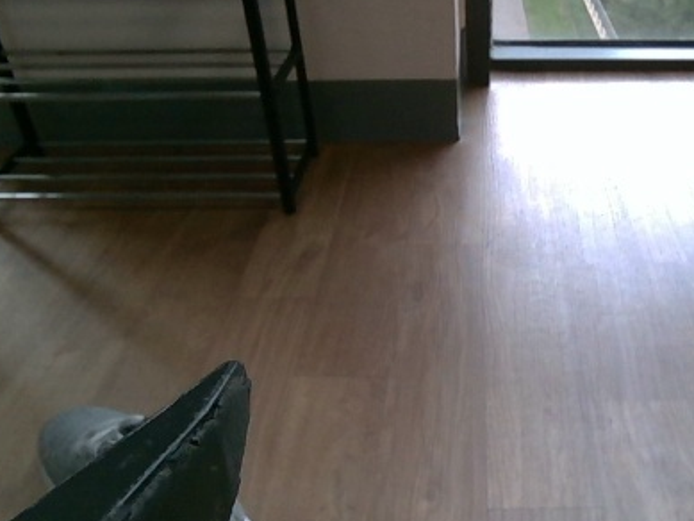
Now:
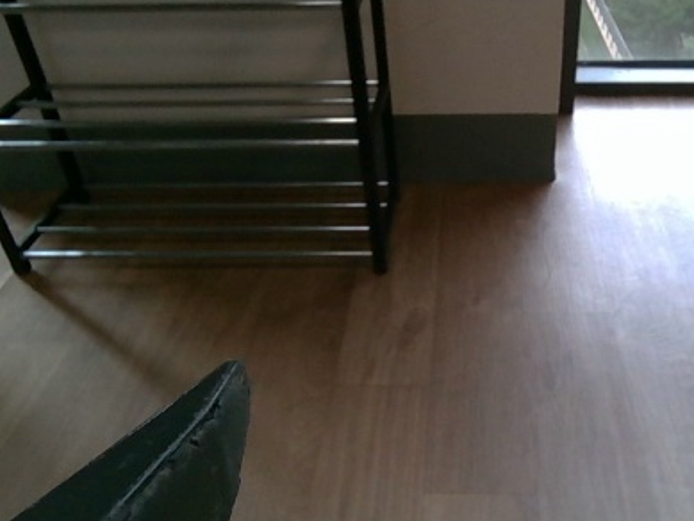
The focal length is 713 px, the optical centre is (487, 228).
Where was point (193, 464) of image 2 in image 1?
on the gripper
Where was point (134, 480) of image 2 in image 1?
on the gripper
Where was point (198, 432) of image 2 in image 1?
on the gripper
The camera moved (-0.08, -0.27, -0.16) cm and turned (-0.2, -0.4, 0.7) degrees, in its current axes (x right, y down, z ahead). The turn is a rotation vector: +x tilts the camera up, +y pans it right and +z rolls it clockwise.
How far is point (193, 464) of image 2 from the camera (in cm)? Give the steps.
Same point in image 1: it moves with the camera, so can't triangulate
Estimated depth ~ 8.1 cm
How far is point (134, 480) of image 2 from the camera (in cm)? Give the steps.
Same point in image 1: it moves with the camera, so can't triangulate
Estimated depth ~ 7.3 cm
